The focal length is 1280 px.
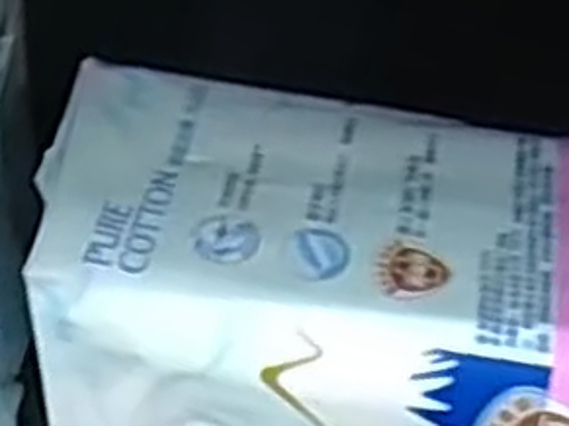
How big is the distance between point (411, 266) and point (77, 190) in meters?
0.065

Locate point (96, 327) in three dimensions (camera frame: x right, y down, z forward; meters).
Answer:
(-0.034, 0.021, 0.231)

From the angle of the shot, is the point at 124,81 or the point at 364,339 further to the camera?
the point at 124,81

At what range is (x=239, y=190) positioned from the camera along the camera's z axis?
0.248 meters

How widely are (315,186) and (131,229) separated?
0.038 m

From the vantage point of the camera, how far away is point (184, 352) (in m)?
0.231

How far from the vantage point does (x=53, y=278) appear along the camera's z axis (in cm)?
23.0

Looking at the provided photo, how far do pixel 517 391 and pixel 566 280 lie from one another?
0.024 m

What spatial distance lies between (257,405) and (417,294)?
0.116 ft

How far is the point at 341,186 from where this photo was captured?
25.0cm

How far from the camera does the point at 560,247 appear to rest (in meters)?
0.240

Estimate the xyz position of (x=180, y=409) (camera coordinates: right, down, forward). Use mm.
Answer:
(-20, 37, 240)

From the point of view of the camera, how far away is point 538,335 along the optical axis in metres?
0.225

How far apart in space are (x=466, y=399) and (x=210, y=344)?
0.153 ft

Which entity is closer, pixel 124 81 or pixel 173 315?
pixel 173 315

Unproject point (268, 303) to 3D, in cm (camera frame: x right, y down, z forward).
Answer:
(-0.3, 1.6, 22.9)

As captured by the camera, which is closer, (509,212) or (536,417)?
(536,417)

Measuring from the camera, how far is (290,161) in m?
0.256

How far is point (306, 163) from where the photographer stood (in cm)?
25.5

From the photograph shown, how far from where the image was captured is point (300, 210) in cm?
24.4

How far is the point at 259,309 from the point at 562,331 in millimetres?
54
